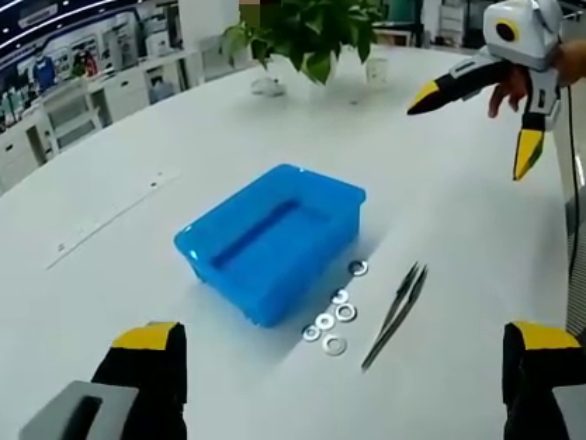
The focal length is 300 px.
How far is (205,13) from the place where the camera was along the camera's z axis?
9.451ft

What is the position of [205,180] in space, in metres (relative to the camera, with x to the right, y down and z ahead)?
(-0.140, -0.060, 0.457)

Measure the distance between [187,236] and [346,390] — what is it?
0.652 feet

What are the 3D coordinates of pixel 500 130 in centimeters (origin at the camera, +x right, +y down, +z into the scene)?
(43.3, -18.6, 49.2)

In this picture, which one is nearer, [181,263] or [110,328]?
[110,328]

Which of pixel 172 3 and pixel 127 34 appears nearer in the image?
pixel 127 34

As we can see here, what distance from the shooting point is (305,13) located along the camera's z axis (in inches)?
20.04

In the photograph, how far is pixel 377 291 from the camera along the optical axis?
0.26 metres

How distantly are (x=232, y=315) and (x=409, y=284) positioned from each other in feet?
0.55

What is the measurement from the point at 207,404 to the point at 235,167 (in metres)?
0.36

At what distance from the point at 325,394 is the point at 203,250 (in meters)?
0.18

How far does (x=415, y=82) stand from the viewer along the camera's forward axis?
2.638 feet

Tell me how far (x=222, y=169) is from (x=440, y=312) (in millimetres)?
386

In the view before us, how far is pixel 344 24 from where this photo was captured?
544 mm

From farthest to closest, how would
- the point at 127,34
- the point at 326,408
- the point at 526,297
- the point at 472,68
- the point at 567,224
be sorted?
the point at 127,34, the point at 567,224, the point at 472,68, the point at 526,297, the point at 326,408

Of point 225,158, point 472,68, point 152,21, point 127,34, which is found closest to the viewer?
point 472,68

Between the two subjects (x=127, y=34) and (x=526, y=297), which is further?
(x=127, y=34)

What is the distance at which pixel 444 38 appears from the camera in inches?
170.31

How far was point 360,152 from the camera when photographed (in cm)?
46.9

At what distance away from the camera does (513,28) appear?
0.17 meters

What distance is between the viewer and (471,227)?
0.30 m

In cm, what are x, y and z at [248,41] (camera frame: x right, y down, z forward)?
(-11.8, -39.9, 58.5)

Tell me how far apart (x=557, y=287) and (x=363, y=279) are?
0.684 ft
